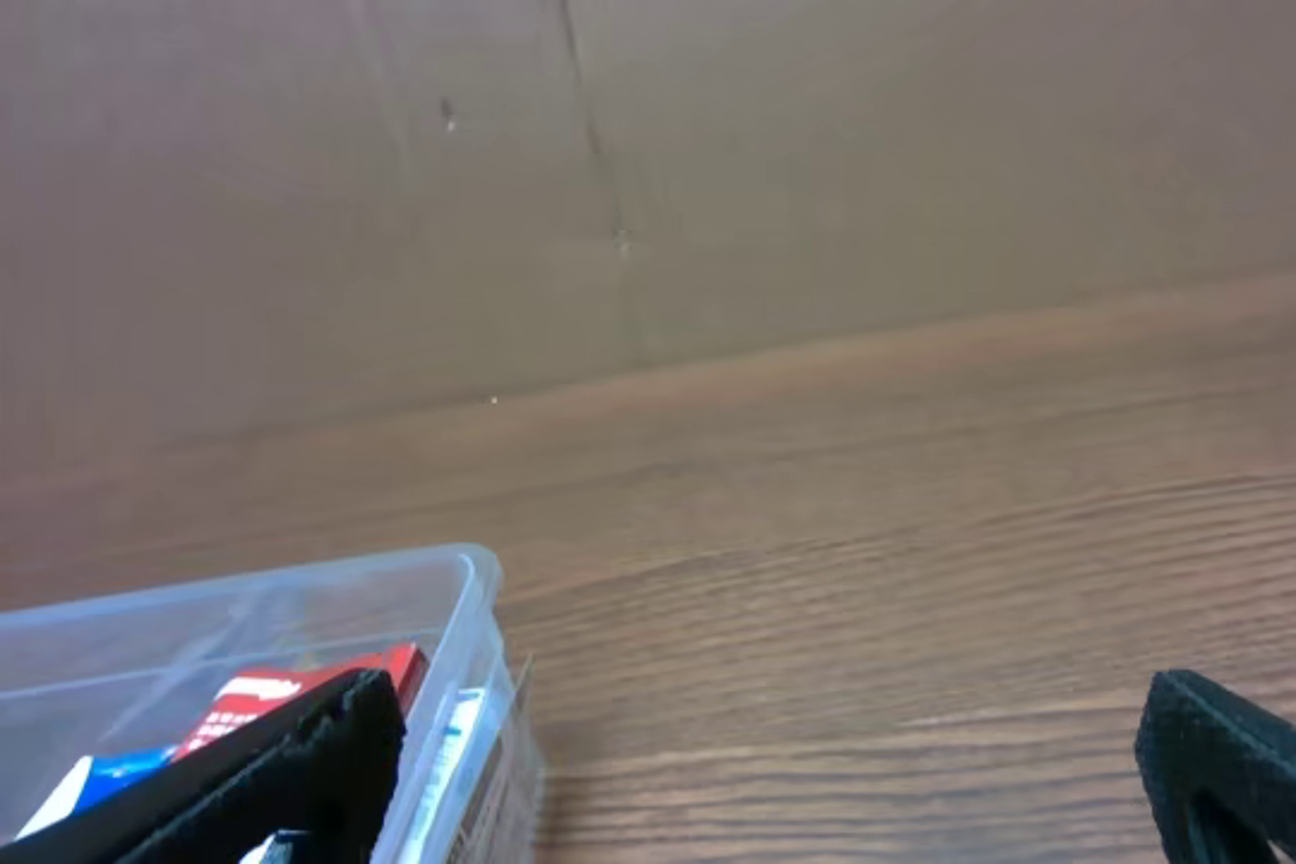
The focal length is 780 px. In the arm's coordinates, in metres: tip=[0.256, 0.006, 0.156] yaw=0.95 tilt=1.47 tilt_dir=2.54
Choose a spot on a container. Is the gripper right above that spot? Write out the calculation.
Container: pixel (118, 663)
Where the gripper would land: below the picture
Offset right in the picture ≈ -0.264 m
Offset up in the picture ≈ 0.141 m
Picture right, in the arm's axes = (cos(yaw), sin(yaw)) = (cos(0.95), sin(0.95)) = (0.582, 0.813)
Picture up, in the arm's axes = (-sin(yaw), cos(yaw)) = (-0.813, 0.582)
Move = offset right · picture right + offset up · picture up = -0.264 · (0.582, 0.813) + 0.141 · (-0.813, 0.582) = (-0.268, -0.133) m
New position = tip + move = (0.256, 0.006) + (-0.268, -0.133) = (-0.012, -0.127) m
Length of the move = √((-0.268)² + (-0.133)²) = 0.299 m
Lined up (within 0.02 m)? 0.299 ≥ 0.02, so no
